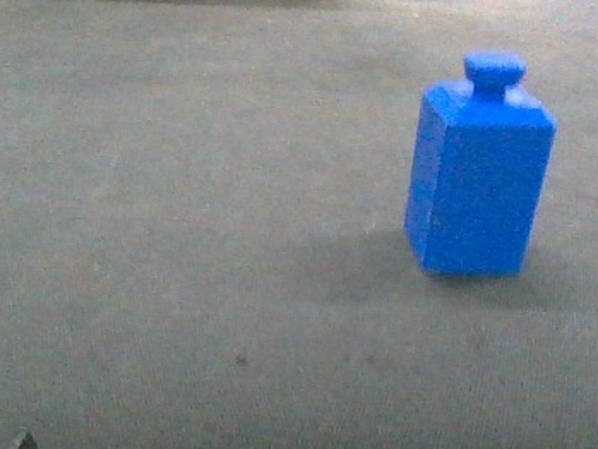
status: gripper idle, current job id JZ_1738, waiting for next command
Does the spot at [305, 372] lie farther from the camera than the dark grey matted tabletop at pixel [149, 259]? True or false?

False.

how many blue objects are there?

one

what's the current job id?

JZ_1738

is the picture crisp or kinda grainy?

kinda grainy

I'd like the distance from the camera to the spot at [53, 129]. Use centimetres.

Approximately 46.5 centimetres.

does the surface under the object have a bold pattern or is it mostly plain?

mostly plain

